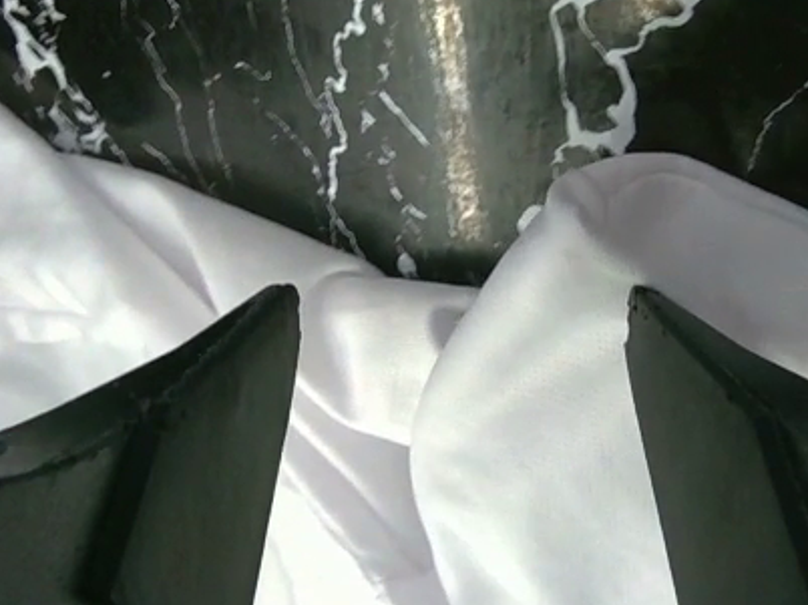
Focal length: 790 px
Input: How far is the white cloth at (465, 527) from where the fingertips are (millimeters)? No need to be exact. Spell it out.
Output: Eighty-two millimetres.
